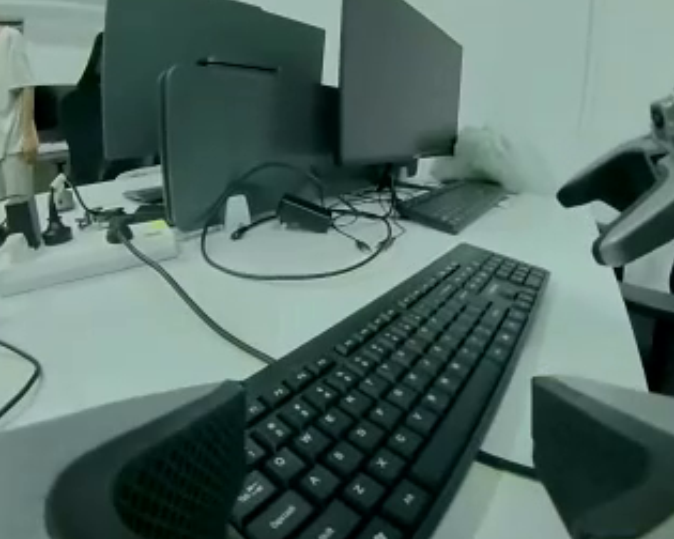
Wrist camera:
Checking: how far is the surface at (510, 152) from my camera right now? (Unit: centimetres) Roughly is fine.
94
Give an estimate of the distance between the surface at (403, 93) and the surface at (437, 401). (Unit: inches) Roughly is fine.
26
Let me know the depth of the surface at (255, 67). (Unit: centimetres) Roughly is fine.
62
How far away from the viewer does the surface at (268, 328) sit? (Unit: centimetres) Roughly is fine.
31
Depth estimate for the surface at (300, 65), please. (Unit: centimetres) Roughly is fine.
74
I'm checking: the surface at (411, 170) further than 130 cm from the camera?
no
